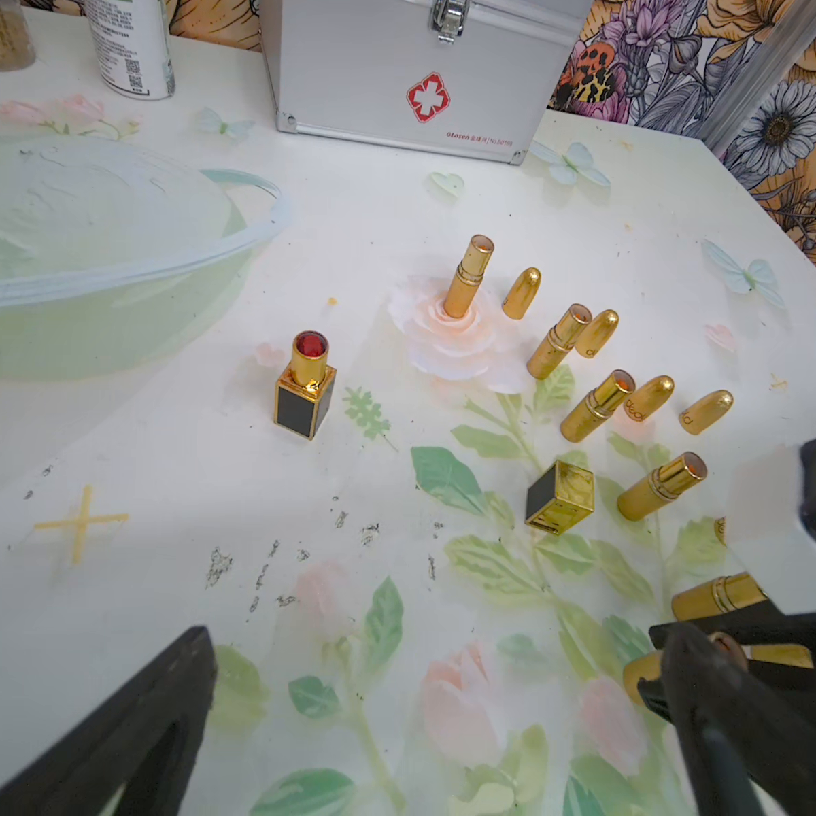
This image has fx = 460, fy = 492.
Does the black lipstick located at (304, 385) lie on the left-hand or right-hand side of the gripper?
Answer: Left
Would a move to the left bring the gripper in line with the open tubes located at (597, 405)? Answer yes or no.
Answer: No
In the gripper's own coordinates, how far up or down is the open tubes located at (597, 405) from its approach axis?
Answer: Down 4.9 cm
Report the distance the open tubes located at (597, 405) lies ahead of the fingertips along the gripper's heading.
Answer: Roughly 19.3 cm
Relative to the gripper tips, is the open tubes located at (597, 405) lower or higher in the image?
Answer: Higher
